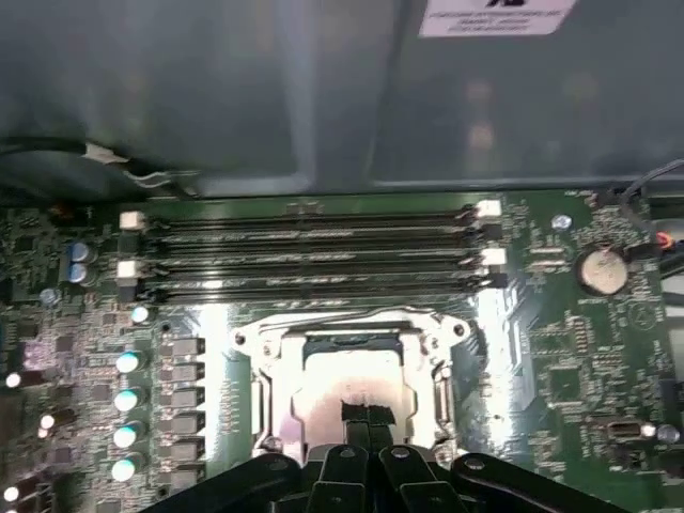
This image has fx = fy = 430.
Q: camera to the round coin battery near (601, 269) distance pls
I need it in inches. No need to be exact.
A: approx. 7 inches
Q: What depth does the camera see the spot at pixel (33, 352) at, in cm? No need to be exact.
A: approx. 18 centimeters
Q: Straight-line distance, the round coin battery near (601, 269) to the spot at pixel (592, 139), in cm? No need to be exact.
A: approx. 6 centimeters
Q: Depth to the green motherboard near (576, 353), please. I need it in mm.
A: approx. 187 millimeters
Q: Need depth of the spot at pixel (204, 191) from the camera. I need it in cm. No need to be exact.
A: approx. 19 centimeters
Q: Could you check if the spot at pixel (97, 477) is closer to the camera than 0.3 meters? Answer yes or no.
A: yes
